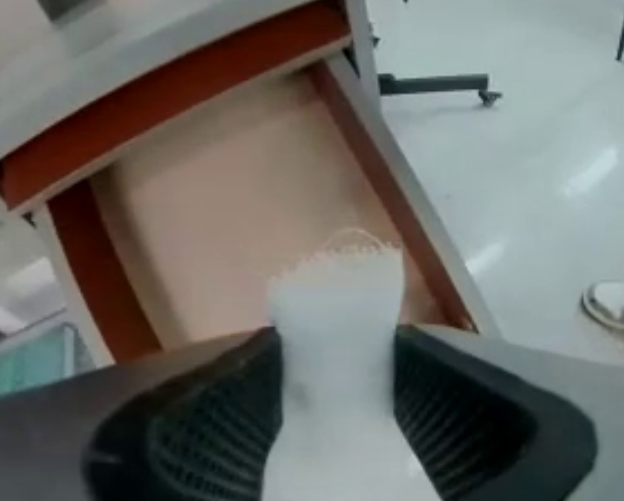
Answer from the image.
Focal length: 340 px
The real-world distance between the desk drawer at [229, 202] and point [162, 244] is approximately 2.1 in.
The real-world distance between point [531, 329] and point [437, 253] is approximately 25.2 in.
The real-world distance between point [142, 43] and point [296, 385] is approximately 4.8 in.
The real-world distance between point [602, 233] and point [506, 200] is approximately 10.4 in.
